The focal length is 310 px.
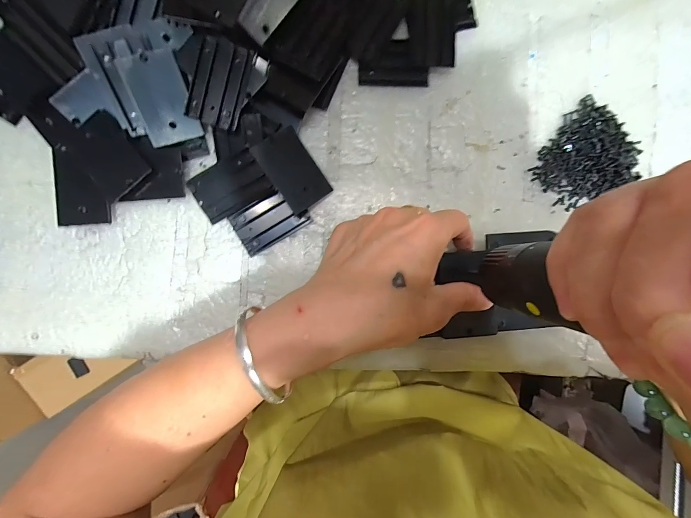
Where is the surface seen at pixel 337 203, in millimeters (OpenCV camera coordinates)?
(-6, -43, 239)

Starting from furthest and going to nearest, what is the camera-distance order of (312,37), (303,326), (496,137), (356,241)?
(496,137) > (312,37) > (356,241) > (303,326)

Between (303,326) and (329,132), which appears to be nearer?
(303,326)

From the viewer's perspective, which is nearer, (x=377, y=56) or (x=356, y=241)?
(x=356, y=241)

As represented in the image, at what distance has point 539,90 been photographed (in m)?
0.248

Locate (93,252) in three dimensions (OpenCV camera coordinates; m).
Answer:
(-0.186, -0.005, 0.229)

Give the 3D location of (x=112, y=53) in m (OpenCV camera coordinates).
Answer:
(-0.151, -0.134, 0.202)

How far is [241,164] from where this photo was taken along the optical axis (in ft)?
0.717

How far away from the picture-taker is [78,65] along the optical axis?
20.8 centimetres

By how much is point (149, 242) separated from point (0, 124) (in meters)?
0.131

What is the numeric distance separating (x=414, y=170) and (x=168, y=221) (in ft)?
0.628

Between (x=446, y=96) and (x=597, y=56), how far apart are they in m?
0.128

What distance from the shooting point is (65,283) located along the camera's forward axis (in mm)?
228

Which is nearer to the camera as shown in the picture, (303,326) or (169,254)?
(303,326)

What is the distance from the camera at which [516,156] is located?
24.7cm

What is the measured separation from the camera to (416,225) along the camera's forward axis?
172 mm

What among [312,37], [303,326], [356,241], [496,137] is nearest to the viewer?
[303,326]

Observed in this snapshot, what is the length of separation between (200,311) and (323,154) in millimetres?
151

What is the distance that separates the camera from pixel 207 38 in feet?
0.674

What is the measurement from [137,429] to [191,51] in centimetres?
23.2

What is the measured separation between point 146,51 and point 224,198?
0.103m

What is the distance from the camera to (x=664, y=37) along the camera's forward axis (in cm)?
25.1

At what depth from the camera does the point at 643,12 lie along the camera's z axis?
0.819 feet
